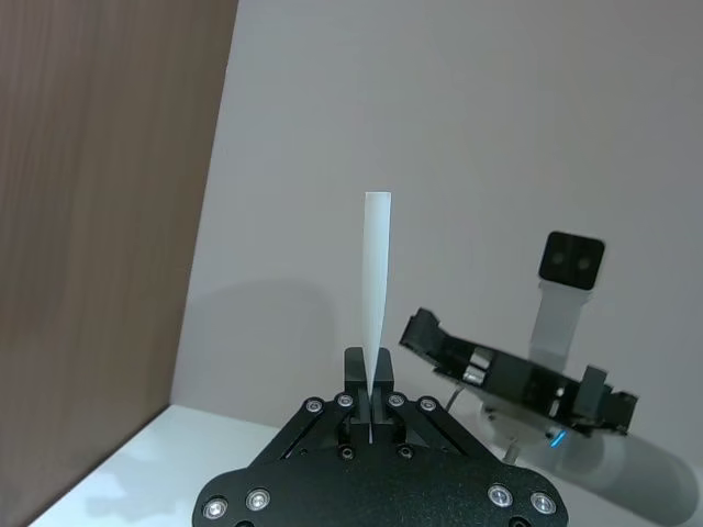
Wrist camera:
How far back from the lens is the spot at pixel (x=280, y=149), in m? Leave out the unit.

0.692

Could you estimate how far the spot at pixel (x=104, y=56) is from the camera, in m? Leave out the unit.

0.404

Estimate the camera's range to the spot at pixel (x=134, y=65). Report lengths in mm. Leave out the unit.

450

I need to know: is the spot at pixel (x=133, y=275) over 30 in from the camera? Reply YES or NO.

NO

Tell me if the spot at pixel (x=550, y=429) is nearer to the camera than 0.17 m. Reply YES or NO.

NO

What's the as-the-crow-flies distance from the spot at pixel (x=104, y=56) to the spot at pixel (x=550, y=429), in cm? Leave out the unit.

51.4

